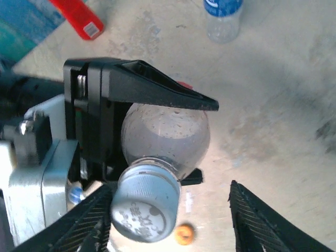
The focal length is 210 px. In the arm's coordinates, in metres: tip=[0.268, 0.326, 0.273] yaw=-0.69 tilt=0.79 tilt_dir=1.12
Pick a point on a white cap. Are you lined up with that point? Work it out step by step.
White cap: pixel (146, 203)
Spot straight below the gripper: (171, 194)
Gap right in the image ≈ -0.009 m
Gap up in the image ≈ -0.003 m
Image right, in the arm's axes = (cos(yaw), sin(yaw)) = (cos(-0.69), sin(-0.69)) = (0.771, -0.637)
Image up, in the arm's axes = (-sin(yaw), cos(yaw)) = (0.637, 0.771)
Move = gap right * image right + gap up * image up = -0.009 * (0.771, -0.637) + (-0.003) * (0.637, 0.771) = (-0.009, 0.003) m
Target = tip + move = (0.268, 0.326) + (-0.009, 0.003) = (0.259, 0.329) m
Distance to move = sqrt((-0.009)^2 + 0.003^2) = 0.009 m
Lined up (within 0.02 m)? 0.009 < 0.02, so yes
